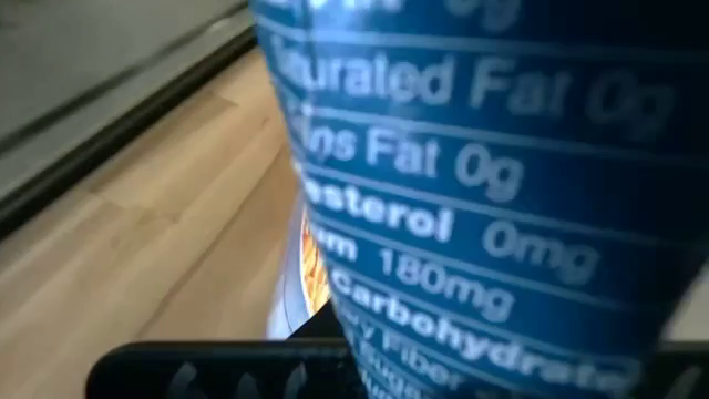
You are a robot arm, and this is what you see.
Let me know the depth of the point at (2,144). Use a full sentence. From the lens, the point at (2,144) is about 30.4 cm away.
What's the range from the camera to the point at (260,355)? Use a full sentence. The point at (260,355) appears at a camera distance of 3.5 cm.
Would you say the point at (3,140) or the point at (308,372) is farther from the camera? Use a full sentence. When the point at (3,140) and the point at (308,372) are compared by camera distance, the farther is the point at (3,140).
